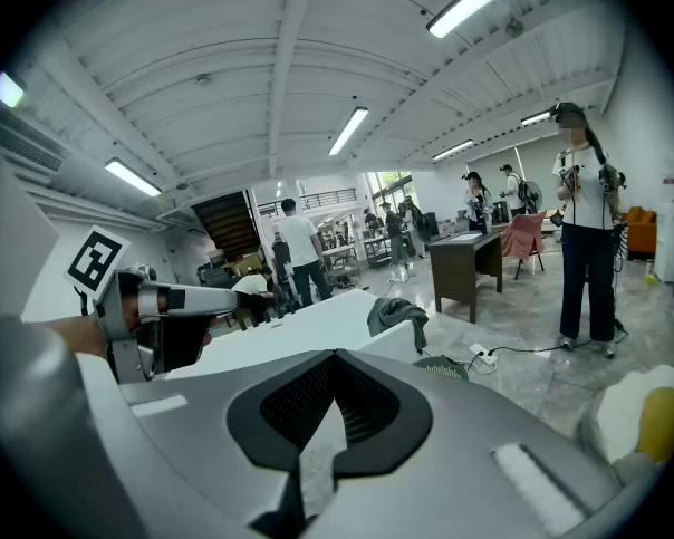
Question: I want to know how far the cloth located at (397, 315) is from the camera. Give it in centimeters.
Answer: 82 cm

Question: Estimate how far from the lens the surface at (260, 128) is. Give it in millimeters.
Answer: 1836 mm

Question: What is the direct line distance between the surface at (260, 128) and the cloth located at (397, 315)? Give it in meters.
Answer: 2.80 m

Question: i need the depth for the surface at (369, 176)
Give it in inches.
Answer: 201 in

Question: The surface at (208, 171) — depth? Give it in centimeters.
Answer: 214 cm

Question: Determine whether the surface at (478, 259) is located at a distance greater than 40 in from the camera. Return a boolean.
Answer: true

